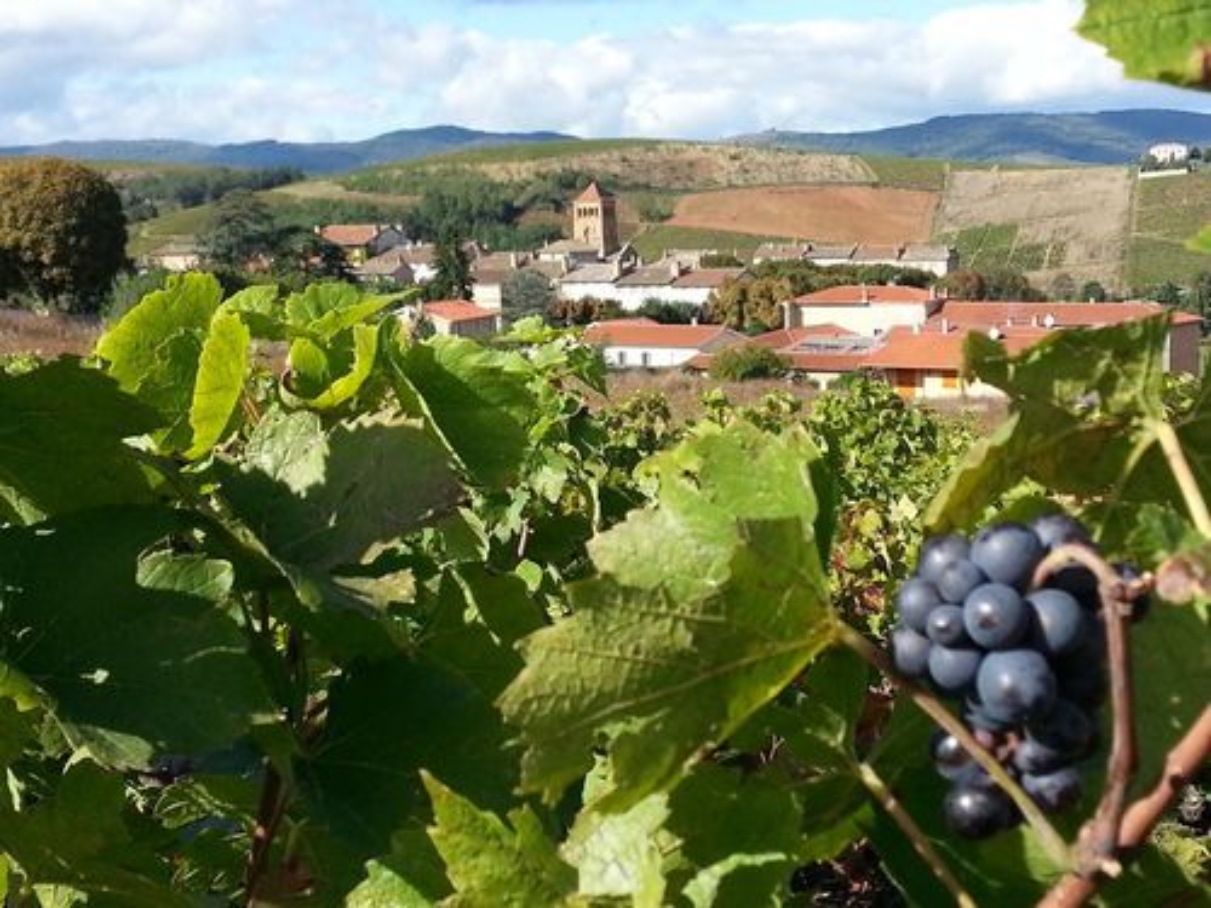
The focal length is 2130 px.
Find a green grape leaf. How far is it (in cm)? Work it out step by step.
Pixel: (679, 623)
Opposite edges: (548, 797), (810, 444)
Span in the image = sqrt((810 - 548)**2 + (797 - 444)**2) = 440 px
Physical span ~ 15.1 cm
Distance from the camera = focal length * physical span / span in the image = 2130 * 15.1 / 440 = 73.1 cm
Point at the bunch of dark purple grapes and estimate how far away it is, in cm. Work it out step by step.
Pixel: (1008, 662)
Opposite edges: (999, 524), (1018, 819)
Span in the image = sqrt((1018 - 999)**2 + (819 - 524)**2) = 296 px
Physical span ~ 10.2 cm
Distance from the camera = focal length * physical span / span in the image = 2130 * 10.2 / 296 = 73.4 cm
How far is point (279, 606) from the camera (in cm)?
76.3
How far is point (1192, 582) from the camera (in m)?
0.729
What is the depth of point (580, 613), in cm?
73.3
